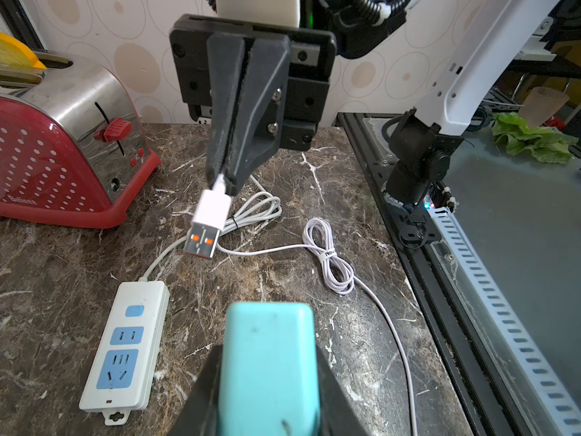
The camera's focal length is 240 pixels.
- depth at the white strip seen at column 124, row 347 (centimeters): 25
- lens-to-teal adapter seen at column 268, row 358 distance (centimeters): 6
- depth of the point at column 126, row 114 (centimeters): 37
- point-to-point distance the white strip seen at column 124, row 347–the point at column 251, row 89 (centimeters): 29
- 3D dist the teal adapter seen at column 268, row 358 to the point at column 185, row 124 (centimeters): 64
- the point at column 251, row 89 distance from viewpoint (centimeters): 12
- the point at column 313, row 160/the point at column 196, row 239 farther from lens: point at column 313, row 160
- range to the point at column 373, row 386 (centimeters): 29
